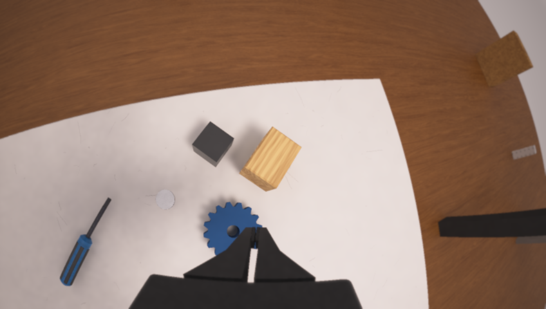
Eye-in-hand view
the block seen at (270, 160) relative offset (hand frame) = Right 0.4 inches, up 1.3 inches, forward 2.7 inches.
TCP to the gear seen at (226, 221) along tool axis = 2.4 inches.
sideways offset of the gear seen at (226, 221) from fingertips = Left 1.3 inches.
